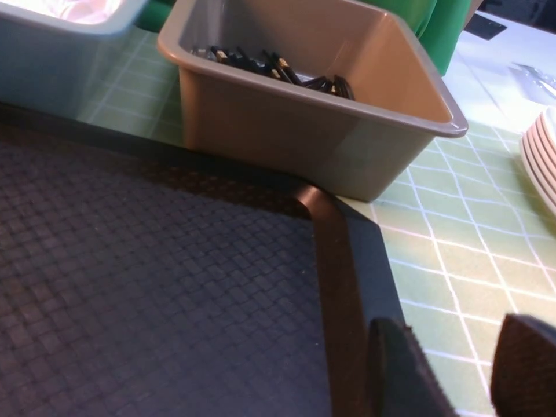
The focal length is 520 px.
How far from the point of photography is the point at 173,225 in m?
0.33

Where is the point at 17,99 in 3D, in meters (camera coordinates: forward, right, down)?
(0.380, -0.189, -0.079)

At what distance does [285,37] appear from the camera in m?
0.59

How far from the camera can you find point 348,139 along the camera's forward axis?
37.1cm

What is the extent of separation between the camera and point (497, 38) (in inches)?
40.51

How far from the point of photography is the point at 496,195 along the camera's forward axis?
1.629 feet

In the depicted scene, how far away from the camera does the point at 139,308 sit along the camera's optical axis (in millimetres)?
273

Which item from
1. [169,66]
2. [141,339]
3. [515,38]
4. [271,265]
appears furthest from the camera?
[515,38]

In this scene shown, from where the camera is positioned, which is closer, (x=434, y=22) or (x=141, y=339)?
(x=141, y=339)

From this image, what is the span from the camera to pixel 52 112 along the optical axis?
15.44 inches

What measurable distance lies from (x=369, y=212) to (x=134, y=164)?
184 millimetres

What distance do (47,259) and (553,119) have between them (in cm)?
48.0

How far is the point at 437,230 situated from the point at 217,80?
0.692 feet

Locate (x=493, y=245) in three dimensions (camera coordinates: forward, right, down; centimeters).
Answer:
(42.6, 17.2, 2.9)

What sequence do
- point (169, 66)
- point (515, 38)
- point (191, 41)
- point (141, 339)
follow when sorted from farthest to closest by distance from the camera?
point (515, 38)
point (169, 66)
point (191, 41)
point (141, 339)

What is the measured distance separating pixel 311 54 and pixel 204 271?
0.37 meters

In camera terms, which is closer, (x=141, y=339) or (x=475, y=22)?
(x=141, y=339)

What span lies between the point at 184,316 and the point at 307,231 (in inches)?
4.93

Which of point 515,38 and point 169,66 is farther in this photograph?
point 515,38

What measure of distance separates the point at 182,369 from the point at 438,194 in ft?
0.99

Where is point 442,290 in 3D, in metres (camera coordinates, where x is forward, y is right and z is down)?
(0.362, 0.112, 0.056)

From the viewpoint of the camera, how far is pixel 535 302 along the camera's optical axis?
0.38 m

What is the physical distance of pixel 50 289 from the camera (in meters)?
0.27
